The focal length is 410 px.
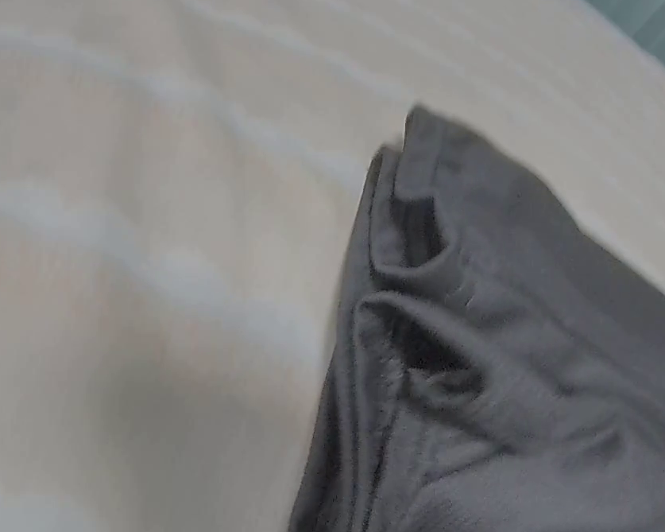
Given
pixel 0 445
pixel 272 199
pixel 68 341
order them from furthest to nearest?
pixel 272 199
pixel 68 341
pixel 0 445

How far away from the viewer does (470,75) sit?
0.905 feet

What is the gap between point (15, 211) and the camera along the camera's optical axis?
0.111 meters

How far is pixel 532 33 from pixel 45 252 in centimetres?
51.1

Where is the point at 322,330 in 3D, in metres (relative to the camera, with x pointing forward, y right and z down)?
(0.123, -0.003, 0.019)

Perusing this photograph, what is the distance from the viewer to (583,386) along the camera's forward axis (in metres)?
0.140

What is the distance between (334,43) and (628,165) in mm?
267

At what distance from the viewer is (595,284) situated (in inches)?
7.18

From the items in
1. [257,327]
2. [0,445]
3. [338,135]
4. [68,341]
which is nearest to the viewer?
[0,445]

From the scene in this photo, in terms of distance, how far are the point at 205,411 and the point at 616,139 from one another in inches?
16.40

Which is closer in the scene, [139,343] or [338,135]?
[139,343]

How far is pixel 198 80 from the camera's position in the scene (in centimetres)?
17.2

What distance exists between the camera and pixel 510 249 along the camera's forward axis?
167mm

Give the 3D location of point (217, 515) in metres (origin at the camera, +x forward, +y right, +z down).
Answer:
(0.082, -0.028, 0.056)

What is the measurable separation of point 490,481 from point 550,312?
0.263 feet

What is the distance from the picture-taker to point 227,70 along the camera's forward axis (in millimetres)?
184

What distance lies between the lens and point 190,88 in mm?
167

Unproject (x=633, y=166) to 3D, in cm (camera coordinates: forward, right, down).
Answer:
(32.8, 26.2, -10.4)

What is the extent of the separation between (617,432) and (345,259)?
125mm

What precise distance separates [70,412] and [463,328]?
0.116 metres

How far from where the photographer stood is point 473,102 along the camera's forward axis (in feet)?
0.827

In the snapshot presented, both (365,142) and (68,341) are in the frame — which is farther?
(365,142)

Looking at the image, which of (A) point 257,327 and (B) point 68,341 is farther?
(A) point 257,327
